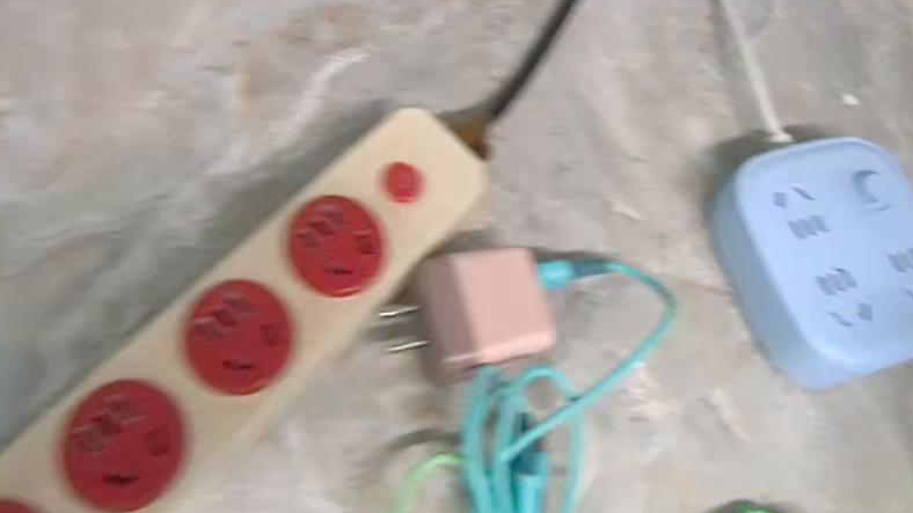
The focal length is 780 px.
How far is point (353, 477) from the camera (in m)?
0.273
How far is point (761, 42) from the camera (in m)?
0.421
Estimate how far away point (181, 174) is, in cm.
30.6
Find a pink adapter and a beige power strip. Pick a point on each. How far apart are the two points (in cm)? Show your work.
Pink adapter: at (482, 313), depth: about 28.4 cm
Beige power strip: at (123, 446), depth: about 23.4 cm
Offset in the image plane: about 11.2 cm
Depth offset = 28.4 - 23.4 = 5.0 cm
Straight-line distance = sqrt(offset in the image plane^2 + depth offset^2) = sqrt(11.2^2 + 5.0^2) = 12.3 cm
